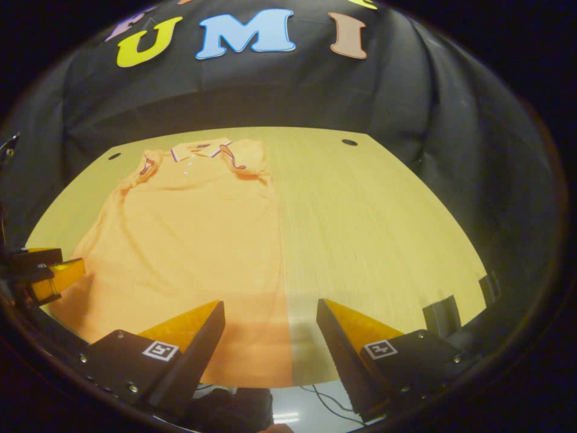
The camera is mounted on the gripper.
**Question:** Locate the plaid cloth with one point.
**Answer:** No plaid cloth in view, so I can't say.

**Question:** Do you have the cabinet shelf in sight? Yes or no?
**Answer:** No.

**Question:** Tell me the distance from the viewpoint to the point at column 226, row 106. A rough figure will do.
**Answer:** 553 millimetres.

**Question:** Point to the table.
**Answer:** column 378, row 240

